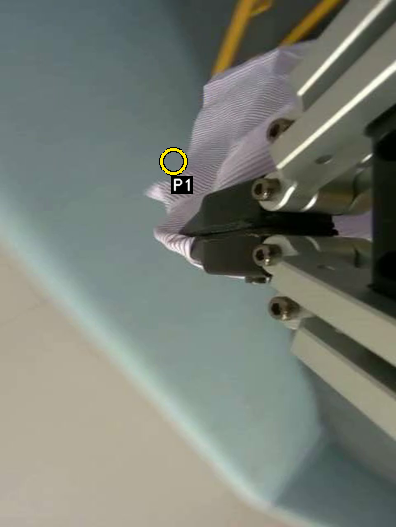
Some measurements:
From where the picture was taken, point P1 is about 533 mm away.
